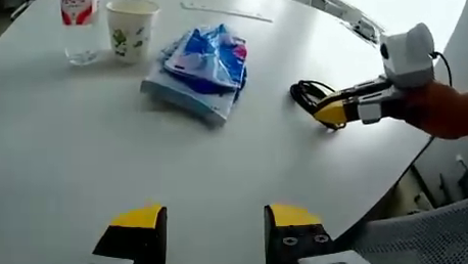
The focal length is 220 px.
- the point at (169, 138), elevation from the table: 0.0 cm.
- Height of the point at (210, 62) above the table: 4.2 cm.
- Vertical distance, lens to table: 17.2 cm.
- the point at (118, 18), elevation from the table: 7.0 cm.
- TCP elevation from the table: 5.3 cm.
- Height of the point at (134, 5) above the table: 7.2 cm.
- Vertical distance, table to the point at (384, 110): 9.0 cm.
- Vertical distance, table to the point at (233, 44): 2.5 cm.
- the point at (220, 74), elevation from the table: 3.0 cm.
